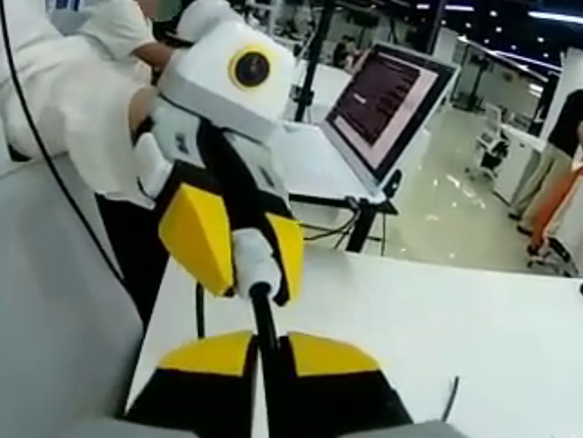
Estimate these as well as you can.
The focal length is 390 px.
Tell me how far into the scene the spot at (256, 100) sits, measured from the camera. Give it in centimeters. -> 22.6 cm
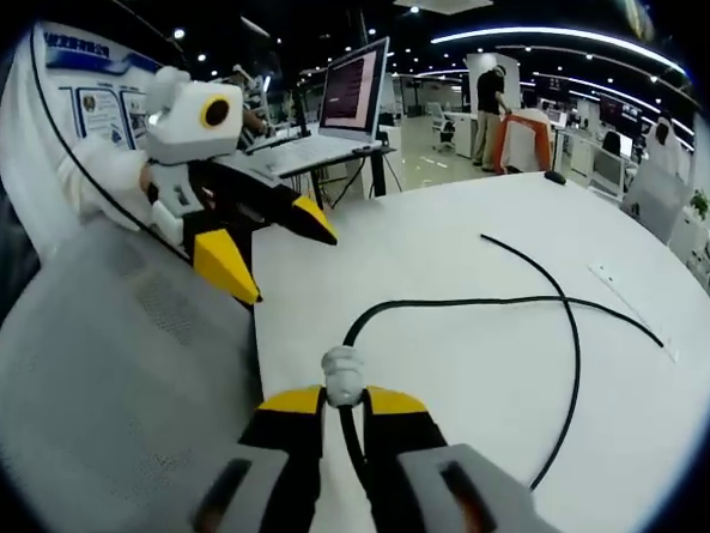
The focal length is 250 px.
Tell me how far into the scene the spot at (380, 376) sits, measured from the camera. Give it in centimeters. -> 24.9 cm
